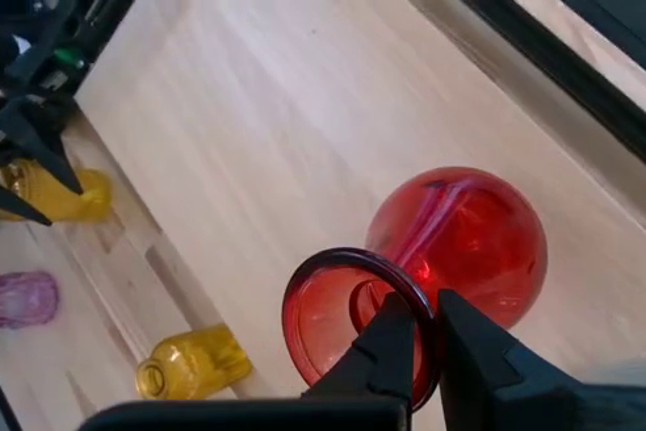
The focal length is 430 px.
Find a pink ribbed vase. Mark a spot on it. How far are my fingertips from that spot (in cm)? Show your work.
Where the fingertips would meet: at (424, 311), depth ≈ 10.9 cm
Pink ribbed vase: at (11, 301), depth ≈ 48.6 cm
Forward = object depth - fingertip depth = 48.6 - 10.9 = 37.7 cm
Right of the fingertips ≈ -43.8 cm
Down from the fingertips ≈ 5.4 cm
Total distance = √(forward² + right² + down²) = √(37.7² + (-43.8)² + 5.4²) = 58.0 cm
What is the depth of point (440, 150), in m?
0.20
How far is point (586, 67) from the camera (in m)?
0.31
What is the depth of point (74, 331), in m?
0.52
